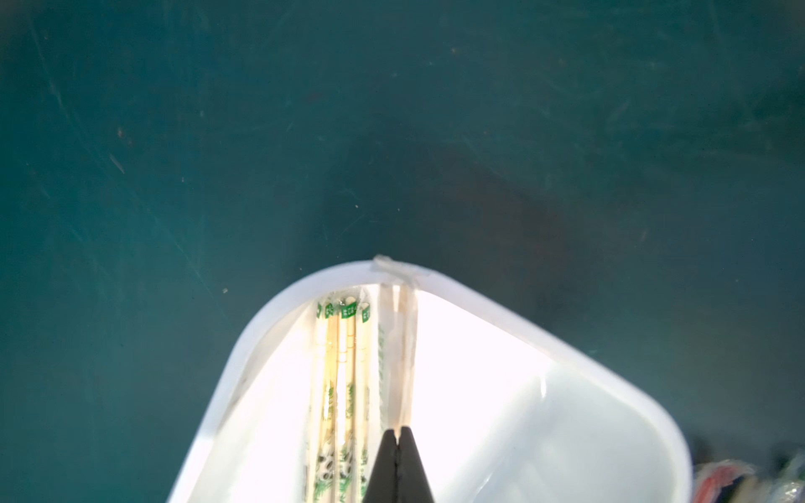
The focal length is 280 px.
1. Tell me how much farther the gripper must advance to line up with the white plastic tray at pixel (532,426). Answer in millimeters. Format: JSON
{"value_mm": 33}
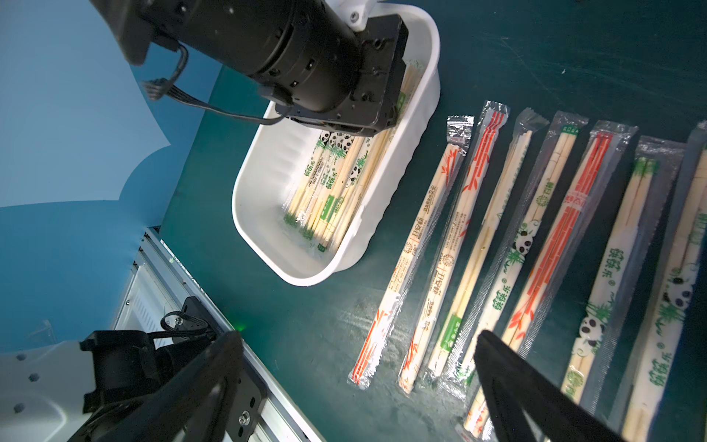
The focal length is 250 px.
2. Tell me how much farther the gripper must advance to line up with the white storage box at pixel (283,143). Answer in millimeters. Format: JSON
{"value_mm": 254}
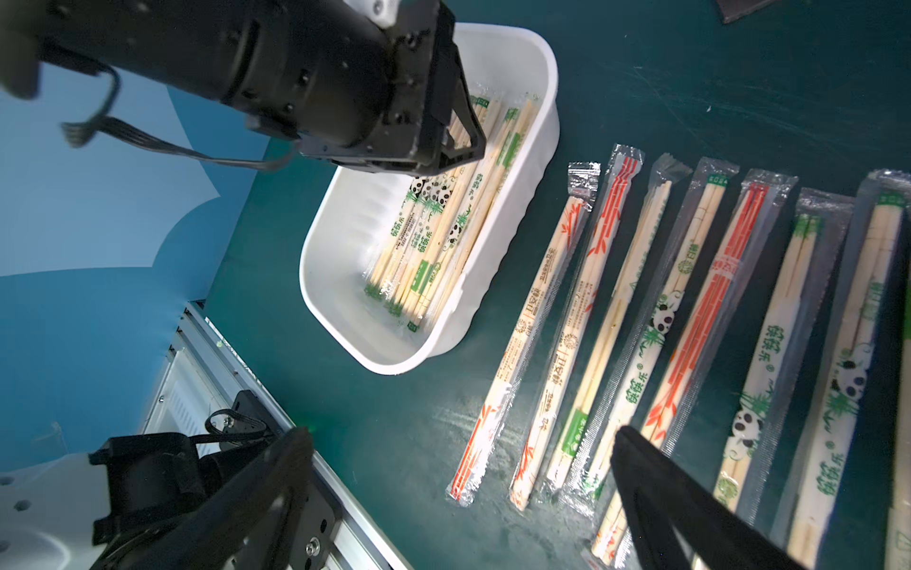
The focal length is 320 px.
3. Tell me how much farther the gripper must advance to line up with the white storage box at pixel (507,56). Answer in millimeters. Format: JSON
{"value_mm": 229}
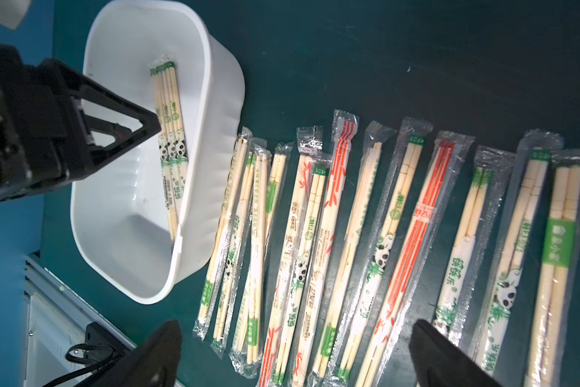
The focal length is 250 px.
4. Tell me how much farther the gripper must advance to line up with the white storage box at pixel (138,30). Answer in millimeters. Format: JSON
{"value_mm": 230}
